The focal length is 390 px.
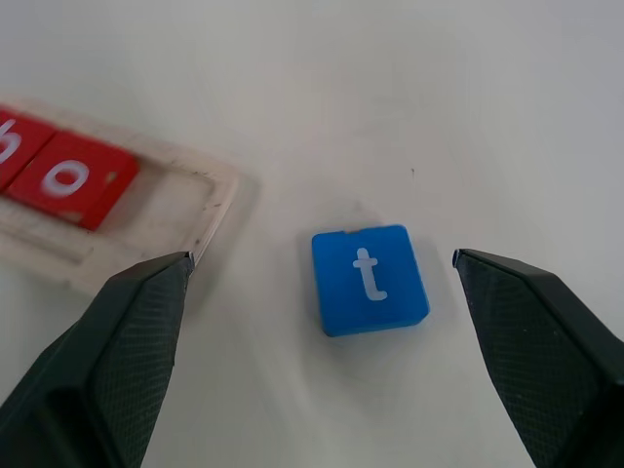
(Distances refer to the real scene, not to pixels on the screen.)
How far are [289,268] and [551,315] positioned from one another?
85mm

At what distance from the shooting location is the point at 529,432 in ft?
0.23

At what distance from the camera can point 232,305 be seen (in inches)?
5.07

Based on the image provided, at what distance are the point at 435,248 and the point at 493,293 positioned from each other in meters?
0.05

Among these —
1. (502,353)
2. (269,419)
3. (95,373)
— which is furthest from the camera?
(269,419)

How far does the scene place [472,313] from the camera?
0.315 feet

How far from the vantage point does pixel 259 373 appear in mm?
120

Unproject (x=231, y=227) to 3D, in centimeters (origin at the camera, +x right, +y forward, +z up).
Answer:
(-2.8, 14.2, 0.2)

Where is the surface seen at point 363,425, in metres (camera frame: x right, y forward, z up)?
(0.017, 0.113, -0.057)

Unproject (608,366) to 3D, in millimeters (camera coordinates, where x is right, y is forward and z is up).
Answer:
(45, 57, -20)

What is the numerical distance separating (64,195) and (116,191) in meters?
0.02

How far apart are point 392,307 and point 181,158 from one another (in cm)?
9.4

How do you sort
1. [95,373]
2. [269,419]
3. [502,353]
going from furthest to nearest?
[269,419] → [502,353] → [95,373]

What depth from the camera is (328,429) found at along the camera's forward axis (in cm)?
11.3

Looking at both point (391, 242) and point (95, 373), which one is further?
point (391, 242)

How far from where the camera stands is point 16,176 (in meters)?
0.14

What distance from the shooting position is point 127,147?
0.15m

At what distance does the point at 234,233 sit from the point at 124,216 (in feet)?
0.13

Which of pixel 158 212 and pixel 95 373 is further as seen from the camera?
pixel 158 212

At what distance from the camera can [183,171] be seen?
0.14 metres

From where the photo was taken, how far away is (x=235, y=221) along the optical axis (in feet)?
0.47

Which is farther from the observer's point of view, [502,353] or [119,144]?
[119,144]

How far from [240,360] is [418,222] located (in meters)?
0.08
